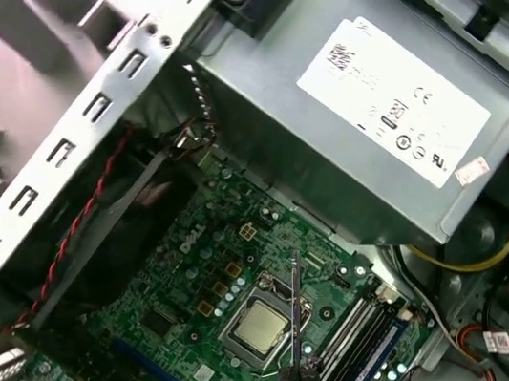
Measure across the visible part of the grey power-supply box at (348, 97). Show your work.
Actual size ≈ 11.7 cm
Endpoints: (263, 36), (479, 192)
Size in pixels = sqrt((479 - 263)^2 + (192 - 36)^2) = 266 px
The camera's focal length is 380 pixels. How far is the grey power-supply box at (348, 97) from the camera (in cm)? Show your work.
Depth = focal length * actual size / size in pixels = 380 * 11.7 / 266 = 16.7 cm
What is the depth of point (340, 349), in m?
0.299
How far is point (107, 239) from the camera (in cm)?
15.9
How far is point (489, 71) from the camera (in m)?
0.169
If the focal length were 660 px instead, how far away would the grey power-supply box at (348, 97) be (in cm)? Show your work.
Depth = focal length * actual size / size in pixels = 660 * 11.7 / 266 = 29.0 cm
